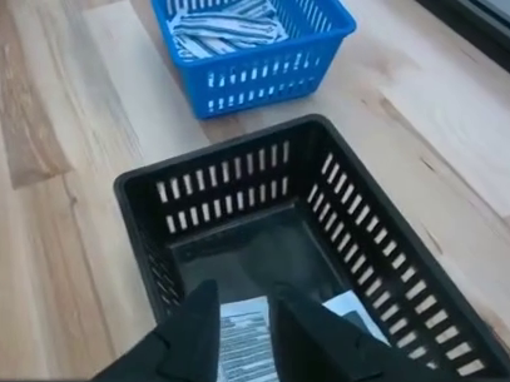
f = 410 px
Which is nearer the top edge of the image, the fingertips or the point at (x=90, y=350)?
the fingertips
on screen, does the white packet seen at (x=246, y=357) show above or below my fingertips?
below
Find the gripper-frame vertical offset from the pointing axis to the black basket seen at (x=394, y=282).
down: 1.3 in
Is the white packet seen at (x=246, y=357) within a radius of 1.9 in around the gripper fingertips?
no
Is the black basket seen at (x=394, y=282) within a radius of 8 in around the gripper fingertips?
yes
